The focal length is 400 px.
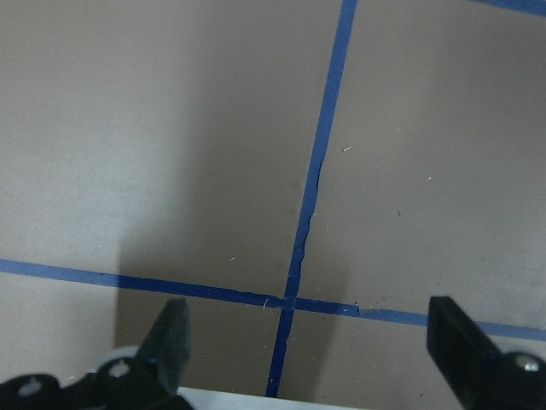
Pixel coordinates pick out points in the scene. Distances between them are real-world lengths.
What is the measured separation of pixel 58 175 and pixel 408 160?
0.247 meters

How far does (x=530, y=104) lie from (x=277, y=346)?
0.849 feet

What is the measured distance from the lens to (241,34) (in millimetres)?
264

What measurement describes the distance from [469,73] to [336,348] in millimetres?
227

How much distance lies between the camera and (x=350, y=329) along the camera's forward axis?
315 mm

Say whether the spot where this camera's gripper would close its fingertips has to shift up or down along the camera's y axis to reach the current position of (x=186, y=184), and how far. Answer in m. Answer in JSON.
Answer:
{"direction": "up", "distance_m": 0.053}

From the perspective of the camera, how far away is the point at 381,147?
0.934 ft

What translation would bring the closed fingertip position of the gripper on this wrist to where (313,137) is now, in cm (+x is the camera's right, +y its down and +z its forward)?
(1.2, -8.5, 12.2)

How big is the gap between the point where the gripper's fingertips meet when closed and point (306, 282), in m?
0.147

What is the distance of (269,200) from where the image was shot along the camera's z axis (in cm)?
28.9

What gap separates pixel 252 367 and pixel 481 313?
18.8 cm

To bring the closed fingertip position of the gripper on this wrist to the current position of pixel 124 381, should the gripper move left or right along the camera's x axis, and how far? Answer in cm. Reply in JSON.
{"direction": "left", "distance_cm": 4.8}

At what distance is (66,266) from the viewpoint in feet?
0.958

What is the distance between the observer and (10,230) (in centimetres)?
28.4

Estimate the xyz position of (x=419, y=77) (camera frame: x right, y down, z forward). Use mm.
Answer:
(96, -87, 276)

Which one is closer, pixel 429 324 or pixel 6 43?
pixel 429 324

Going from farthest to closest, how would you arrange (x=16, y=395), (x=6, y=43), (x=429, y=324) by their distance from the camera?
(x=6, y=43), (x=429, y=324), (x=16, y=395)

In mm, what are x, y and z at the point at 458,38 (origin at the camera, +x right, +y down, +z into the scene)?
(122, -113, 271)

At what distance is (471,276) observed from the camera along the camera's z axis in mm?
310

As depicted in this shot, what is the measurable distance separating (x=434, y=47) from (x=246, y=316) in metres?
0.237

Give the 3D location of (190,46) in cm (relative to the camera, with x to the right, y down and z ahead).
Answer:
(-5.9, -10.4, 26.4)

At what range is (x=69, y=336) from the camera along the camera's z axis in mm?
304

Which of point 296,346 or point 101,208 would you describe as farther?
point 296,346

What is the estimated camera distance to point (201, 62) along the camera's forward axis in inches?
10.49

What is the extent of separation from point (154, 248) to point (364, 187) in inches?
6.28

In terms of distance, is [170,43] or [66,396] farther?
[170,43]

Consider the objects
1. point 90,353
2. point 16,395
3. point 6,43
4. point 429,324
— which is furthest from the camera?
point 90,353
